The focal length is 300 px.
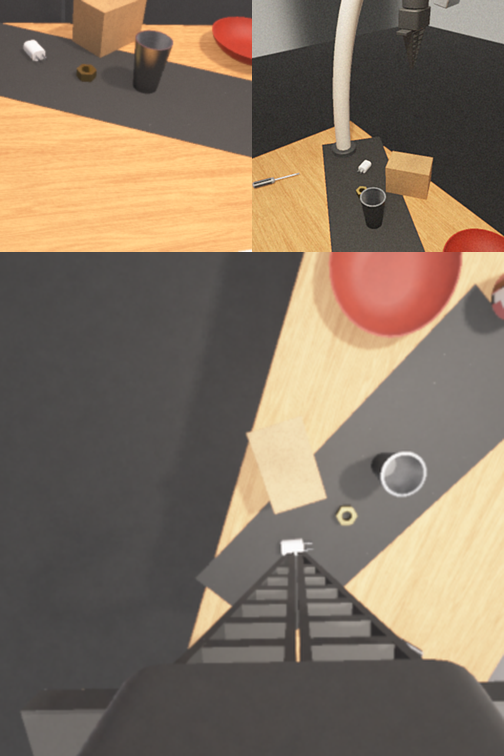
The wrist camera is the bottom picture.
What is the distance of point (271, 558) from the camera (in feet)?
1.926

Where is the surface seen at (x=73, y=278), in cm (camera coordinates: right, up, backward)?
(-70.3, 91.4, -132.3)

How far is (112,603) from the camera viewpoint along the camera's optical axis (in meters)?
1.729

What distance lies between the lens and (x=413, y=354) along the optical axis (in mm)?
458

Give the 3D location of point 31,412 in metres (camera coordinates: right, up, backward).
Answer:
(-0.958, 0.408, -1.501)

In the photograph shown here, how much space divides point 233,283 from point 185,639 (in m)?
1.730

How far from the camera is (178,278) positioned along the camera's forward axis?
126.6 cm

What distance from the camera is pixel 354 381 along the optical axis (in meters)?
0.483

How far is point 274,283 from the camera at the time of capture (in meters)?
1.218

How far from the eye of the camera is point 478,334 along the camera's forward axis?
43.6 centimetres

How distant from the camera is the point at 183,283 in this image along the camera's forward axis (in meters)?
1.267

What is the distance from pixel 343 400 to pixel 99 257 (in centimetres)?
136.0

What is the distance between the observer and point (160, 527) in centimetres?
157.6

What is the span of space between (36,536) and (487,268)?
6.411 feet

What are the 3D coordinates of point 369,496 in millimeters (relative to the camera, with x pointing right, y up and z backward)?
(217, 14, -529)
